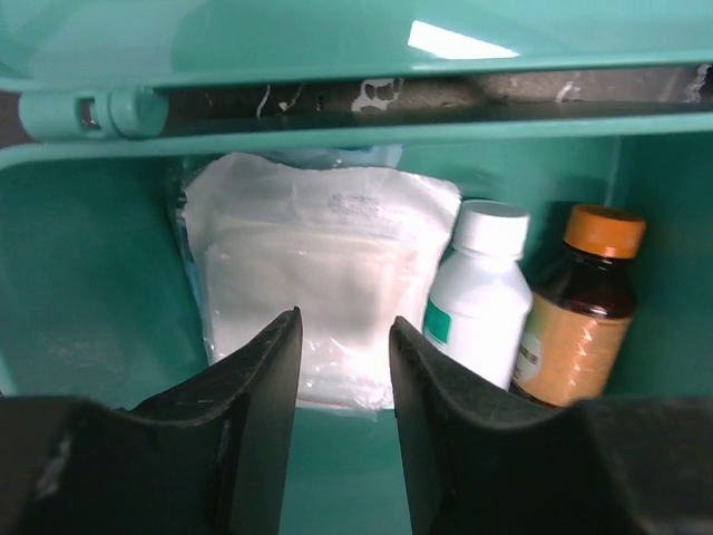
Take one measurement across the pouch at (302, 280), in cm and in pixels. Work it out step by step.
Actual span ≈ 8.9 cm
Edge pixels: (198, 270), (426, 294)
Apparent span = √((426 - 198)² + (294 - 270)²) = 229 px
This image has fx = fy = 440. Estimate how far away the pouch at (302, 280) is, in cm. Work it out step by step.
Depth = focal length × actual span / apparent span = 440 × 8.9 / 229 = 17.1 cm
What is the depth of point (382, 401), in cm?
19.5
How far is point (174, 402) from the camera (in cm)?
7.6
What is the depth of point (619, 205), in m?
0.20
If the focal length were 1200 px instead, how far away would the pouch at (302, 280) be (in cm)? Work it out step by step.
Depth = focal length × actual span / apparent span = 1200 × 8.9 / 229 = 46.6 cm
